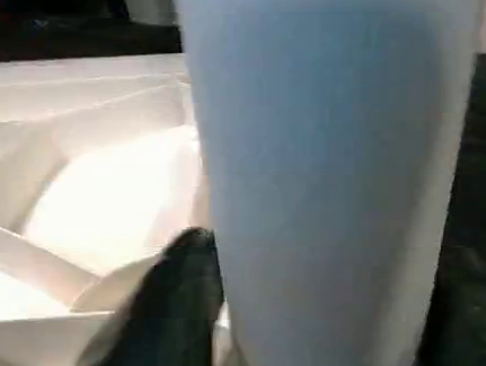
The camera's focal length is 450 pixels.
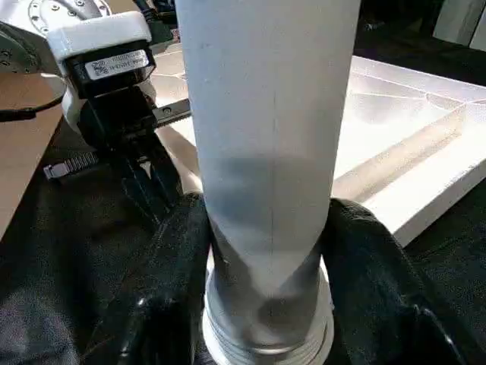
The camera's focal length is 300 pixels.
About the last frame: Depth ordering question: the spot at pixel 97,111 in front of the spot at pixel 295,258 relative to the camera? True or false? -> false
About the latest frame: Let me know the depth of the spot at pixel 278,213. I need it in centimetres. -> 6.3
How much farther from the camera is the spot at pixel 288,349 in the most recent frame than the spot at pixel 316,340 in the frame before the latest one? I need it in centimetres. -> 2.1
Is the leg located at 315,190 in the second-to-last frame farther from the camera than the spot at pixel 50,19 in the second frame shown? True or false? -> false
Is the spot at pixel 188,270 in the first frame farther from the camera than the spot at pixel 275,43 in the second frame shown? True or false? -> true
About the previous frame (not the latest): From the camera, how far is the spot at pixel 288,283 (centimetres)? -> 6.0
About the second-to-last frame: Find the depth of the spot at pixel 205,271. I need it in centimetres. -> 7.4
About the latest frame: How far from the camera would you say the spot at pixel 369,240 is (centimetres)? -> 6.4
